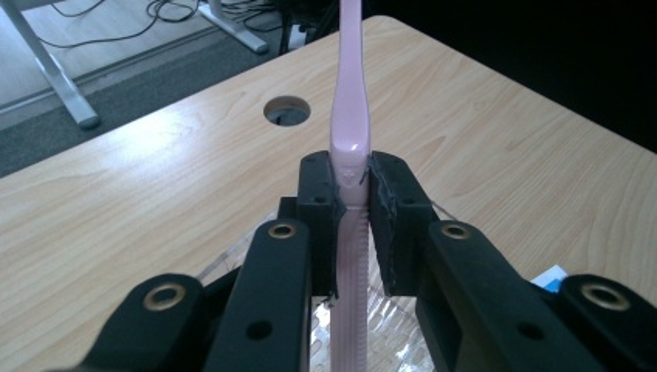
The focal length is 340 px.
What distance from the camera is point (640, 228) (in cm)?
28.5

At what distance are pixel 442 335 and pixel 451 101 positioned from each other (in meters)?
0.347

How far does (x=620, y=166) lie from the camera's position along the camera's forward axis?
32.8 centimetres

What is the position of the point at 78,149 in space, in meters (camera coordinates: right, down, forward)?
(-0.227, -0.033, 0.302)

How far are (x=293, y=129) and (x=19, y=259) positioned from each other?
0.775 feet

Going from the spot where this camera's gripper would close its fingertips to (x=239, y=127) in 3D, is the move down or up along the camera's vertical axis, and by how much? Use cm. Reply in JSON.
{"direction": "up", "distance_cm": 6.0}

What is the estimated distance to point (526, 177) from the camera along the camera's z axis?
1.025 feet

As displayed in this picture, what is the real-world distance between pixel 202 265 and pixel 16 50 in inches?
66.55

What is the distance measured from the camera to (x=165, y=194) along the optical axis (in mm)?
279

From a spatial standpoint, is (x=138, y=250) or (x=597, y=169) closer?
(x=138, y=250)

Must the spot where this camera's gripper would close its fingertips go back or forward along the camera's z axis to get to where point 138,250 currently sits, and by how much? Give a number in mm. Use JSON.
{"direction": "forward", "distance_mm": 137}

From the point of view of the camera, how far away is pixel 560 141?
34.5 centimetres

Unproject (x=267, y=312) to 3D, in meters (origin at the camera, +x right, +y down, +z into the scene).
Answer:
(-0.010, 0.021, 0.055)

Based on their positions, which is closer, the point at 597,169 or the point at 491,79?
the point at 597,169

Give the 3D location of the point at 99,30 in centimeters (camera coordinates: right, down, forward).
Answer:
(-102.1, -69.7, 148.9)

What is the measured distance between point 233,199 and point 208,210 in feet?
0.070

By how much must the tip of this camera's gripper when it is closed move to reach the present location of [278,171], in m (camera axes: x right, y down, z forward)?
(-0.055, -0.015, 0.190)

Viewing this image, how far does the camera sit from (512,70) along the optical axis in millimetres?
586

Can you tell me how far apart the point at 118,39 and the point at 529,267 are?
5.764 ft

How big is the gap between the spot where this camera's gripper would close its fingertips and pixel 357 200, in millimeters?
8

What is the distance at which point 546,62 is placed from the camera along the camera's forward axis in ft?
1.781

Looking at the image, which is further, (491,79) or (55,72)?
(55,72)

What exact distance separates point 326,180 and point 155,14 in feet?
6.245

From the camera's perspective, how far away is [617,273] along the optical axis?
0.259 metres

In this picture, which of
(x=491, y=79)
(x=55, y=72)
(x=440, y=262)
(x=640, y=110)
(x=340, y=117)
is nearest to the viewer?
(x=440, y=262)

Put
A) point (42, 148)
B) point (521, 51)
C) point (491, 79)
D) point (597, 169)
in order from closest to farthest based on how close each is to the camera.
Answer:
point (597, 169) < point (491, 79) < point (521, 51) < point (42, 148)

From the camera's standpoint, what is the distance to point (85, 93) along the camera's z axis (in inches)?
48.96
